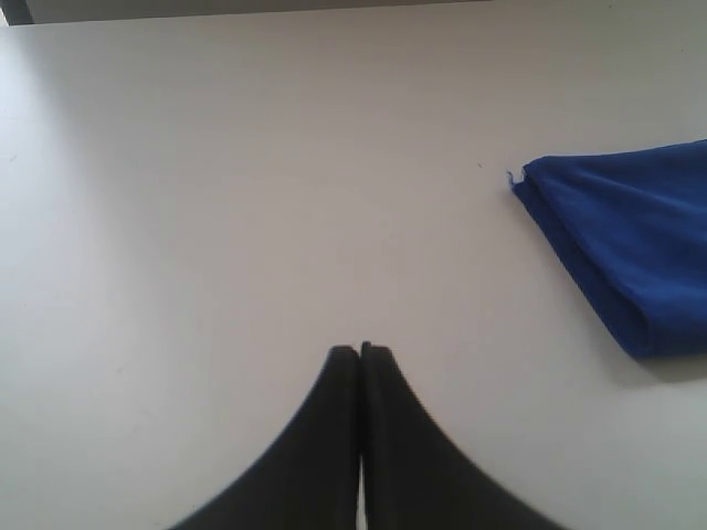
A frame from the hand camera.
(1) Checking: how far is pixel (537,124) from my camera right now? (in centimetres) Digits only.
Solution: 44.9
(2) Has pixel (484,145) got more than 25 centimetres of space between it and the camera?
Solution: Yes.
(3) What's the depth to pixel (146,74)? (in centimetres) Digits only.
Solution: 53.5
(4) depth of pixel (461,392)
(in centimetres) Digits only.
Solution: 25.8
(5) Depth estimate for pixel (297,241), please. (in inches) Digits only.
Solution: 13.5
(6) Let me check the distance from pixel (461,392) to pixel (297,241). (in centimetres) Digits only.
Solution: 14.0
